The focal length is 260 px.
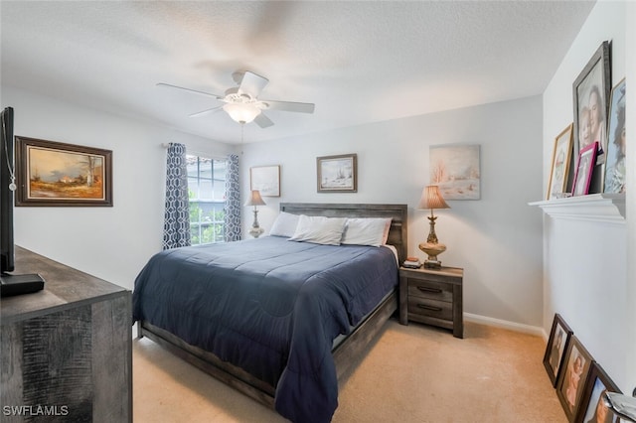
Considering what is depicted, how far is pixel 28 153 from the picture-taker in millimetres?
2576

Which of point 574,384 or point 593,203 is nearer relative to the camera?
point 593,203

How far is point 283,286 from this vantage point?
166cm

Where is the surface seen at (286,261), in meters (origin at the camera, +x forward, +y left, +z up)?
(2.22, 0.26, -0.42)

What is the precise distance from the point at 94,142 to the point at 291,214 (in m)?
2.53

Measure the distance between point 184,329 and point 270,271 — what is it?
0.85 m

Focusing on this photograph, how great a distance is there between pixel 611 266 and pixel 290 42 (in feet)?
7.37

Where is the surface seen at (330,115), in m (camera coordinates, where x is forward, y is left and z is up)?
(3.28, -0.15, 1.19)

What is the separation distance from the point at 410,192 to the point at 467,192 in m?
0.62

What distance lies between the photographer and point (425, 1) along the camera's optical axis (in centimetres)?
145

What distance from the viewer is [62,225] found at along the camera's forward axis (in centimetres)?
280

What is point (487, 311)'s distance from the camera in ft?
9.44

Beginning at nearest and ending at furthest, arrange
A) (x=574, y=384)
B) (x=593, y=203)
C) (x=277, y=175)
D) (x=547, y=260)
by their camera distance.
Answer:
(x=593, y=203), (x=574, y=384), (x=547, y=260), (x=277, y=175)

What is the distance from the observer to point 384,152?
348cm

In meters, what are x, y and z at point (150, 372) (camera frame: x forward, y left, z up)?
(2.02, 1.28, -1.24)

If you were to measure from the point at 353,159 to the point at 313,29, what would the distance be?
2.12 metres

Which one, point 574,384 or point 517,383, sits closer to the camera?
point 574,384

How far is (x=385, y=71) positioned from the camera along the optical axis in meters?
2.21

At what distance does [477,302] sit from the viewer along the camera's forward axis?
9.61ft

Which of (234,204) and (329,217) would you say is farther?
(234,204)

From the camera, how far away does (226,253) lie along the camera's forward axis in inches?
96.1

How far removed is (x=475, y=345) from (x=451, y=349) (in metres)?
0.26

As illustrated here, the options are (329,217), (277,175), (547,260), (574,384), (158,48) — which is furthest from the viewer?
(277,175)
